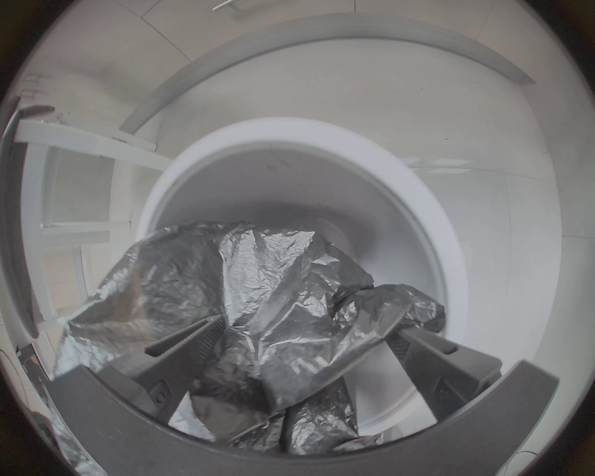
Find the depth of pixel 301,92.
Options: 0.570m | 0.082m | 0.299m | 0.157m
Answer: 0.299m
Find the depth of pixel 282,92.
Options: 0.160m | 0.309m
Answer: 0.309m
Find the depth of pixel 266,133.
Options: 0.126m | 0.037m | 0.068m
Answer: 0.068m
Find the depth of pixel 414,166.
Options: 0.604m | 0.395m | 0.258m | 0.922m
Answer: 0.258m
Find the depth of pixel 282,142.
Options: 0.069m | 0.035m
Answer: 0.069m
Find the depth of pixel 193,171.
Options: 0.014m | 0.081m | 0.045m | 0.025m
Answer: 0.081m
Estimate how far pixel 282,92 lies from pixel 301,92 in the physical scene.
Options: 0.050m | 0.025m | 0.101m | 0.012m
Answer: 0.050m
